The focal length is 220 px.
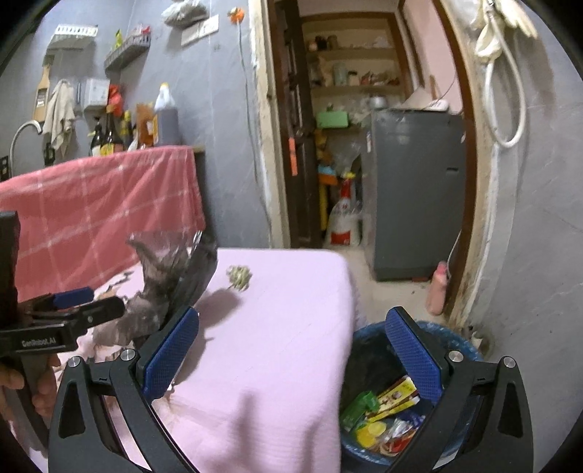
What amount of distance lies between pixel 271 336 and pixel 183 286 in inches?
4.09

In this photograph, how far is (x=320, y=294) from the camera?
0.28 meters

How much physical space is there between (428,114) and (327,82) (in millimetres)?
1121

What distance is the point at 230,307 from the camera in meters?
0.27

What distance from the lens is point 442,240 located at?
0.92m

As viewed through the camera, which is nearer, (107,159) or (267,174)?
(107,159)

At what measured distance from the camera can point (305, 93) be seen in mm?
1283

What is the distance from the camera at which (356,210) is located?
1.51m

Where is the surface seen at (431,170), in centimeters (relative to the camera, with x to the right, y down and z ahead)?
(64.3, -32.5, 82.4)

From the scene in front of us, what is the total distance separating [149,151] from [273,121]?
37.6cm

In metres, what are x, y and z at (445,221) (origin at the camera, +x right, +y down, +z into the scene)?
(0.745, -0.103, 0.881)

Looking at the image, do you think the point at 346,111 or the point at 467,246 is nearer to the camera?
the point at 467,246

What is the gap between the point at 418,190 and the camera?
872 millimetres

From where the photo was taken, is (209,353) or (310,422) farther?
(209,353)

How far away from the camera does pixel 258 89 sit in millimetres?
571

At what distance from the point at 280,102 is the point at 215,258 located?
24.94 inches

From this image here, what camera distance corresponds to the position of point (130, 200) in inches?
16.33

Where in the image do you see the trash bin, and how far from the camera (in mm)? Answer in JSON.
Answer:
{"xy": [463, 346], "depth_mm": 258}
